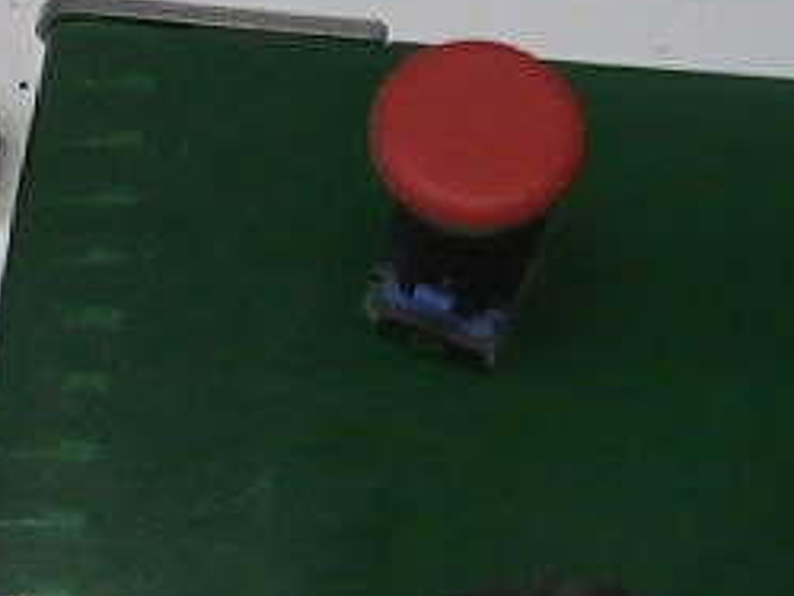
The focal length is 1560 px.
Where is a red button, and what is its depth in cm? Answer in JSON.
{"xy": [473, 122], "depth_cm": 28.8}
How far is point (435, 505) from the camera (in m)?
0.33
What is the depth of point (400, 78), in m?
0.29
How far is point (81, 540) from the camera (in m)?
0.32
